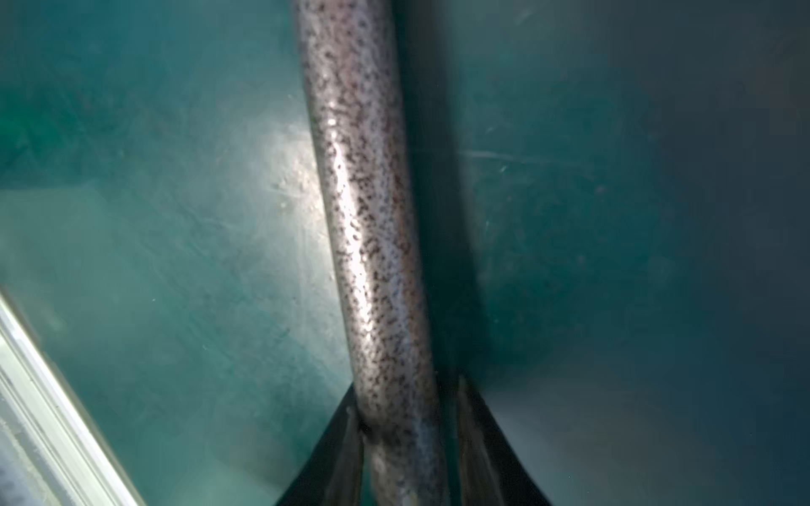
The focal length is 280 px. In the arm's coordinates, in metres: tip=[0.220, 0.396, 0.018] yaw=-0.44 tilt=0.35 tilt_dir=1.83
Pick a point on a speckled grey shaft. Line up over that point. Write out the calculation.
Speckled grey shaft: at (344, 28)
Going straight down, the gripper lands at: (405, 407)
Error right in the image ≈ -0.011 m
Error up in the image ≈ 0.100 m
Image right, in the arm's axes = (cos(yaw), sin(yaw)) = (cos(-0.44), sin(-0.44)) = (0.905, -0.426)
Image up, in the arm's axes = (-sin(yaw), cos(yaw)) = (0.426, 0.905)
Move = error right * image right + error up * image up = -0.011 * (0.905, -0.426) + 0.100 * (0.426, 0.905) = (0.033, 0.095) m
Goal = tip + move = (0.220, 0.396) + (0.033, 0.095) = (0.253, 0.491) m
Distance to move = sqrt(0.033^2 + 0.095^2) = 0.101 m
Lined up before moving (within 0.02 m)? 0.101 >= 0.02, so no
